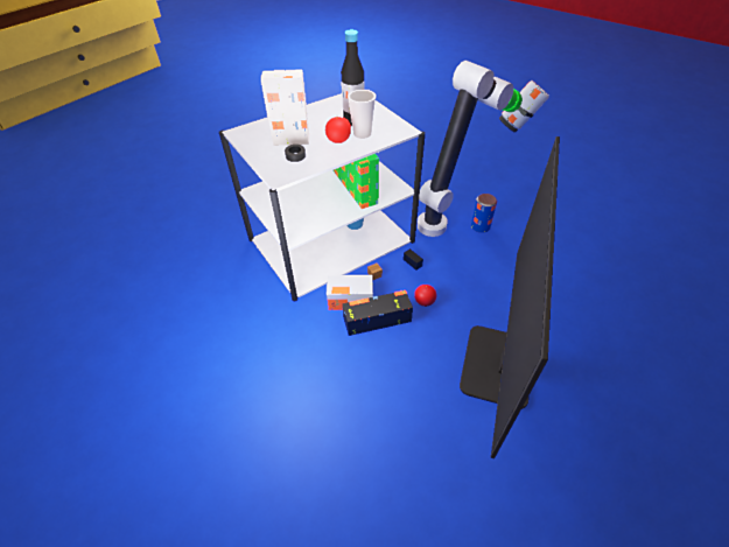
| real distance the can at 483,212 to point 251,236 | 77cm |
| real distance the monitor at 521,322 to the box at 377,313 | 44cm |
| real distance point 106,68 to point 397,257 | 186cm |
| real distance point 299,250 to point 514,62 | 177cm |
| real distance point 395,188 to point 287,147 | 38cm |
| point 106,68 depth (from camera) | 224cm |
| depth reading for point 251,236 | 150cm |
